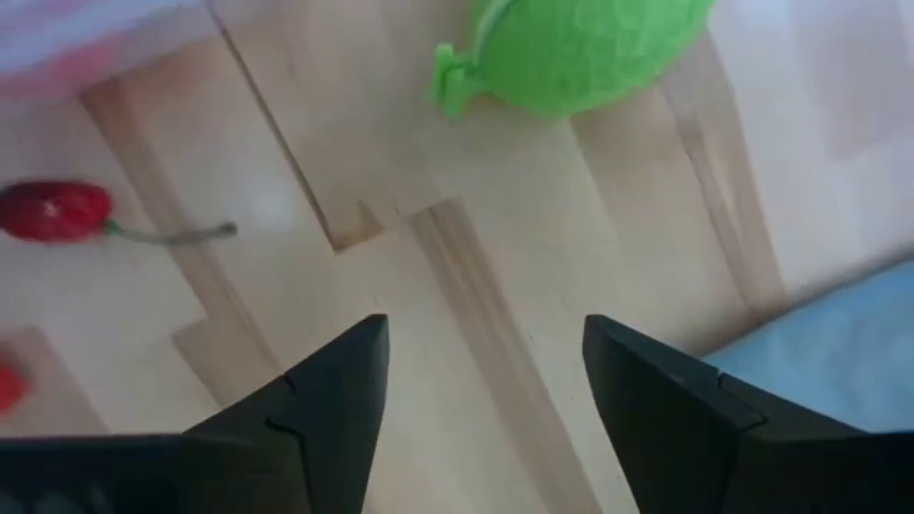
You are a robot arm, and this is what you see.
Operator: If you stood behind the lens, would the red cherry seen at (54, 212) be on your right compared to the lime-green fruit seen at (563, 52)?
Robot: no
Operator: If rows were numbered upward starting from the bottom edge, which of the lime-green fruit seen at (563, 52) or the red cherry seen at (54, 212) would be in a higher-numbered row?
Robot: the lime-green fruit
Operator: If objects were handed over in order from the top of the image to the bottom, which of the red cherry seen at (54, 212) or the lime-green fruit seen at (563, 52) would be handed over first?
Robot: the lime-green fruit
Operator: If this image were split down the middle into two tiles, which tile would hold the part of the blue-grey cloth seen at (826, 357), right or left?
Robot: right
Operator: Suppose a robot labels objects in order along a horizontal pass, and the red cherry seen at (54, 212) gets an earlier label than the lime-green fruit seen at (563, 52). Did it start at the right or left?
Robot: left
